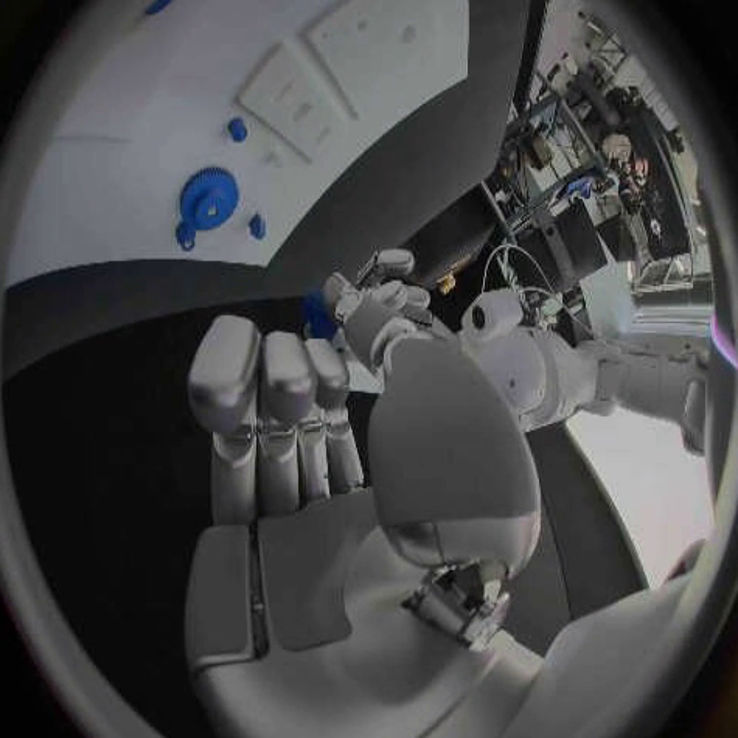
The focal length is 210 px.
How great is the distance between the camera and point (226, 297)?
0.299m

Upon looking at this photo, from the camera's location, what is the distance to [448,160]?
323 millimetres

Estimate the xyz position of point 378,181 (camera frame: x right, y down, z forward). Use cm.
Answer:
(1.7, -24.8, 29.4)

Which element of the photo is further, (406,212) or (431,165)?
(406,212)

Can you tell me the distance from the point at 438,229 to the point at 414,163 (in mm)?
1021

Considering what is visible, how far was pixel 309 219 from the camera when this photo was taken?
0.286 metres

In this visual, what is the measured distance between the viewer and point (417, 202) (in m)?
0.425

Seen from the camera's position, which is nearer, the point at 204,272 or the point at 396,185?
the point at 204,272

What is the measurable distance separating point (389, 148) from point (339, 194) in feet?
0.305

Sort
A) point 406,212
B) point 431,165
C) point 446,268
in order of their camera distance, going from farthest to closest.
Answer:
1. point 446,268
2. point 406,212
3. point 431,165

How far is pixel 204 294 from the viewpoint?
0.836 ft

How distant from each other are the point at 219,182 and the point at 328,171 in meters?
0.137

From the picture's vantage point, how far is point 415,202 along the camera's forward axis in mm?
421

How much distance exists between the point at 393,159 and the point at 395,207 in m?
0.136

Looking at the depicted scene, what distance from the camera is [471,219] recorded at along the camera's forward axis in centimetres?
104.3

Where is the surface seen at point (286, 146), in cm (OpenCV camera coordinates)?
(-8.1, -17.8, 15.5)

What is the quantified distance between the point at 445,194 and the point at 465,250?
902 mm

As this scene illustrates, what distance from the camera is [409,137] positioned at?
0.760ft

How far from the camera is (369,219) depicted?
38.8 cm

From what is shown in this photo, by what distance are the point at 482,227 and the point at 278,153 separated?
1.257 metres

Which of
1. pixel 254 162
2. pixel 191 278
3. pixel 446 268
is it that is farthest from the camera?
pixel 446 268

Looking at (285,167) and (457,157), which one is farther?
(457,157)

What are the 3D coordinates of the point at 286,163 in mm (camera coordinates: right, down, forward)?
(-87, -176, 173)
